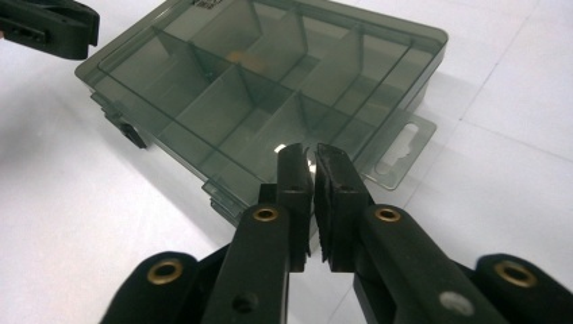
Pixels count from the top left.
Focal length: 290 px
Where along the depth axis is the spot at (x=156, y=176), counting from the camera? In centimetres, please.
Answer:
19.8
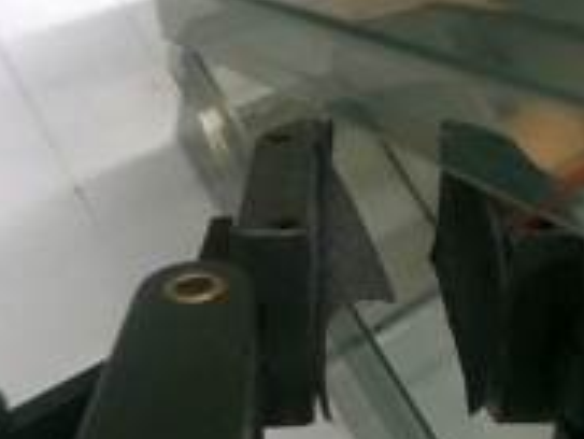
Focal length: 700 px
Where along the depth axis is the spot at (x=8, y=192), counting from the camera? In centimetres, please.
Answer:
15.4
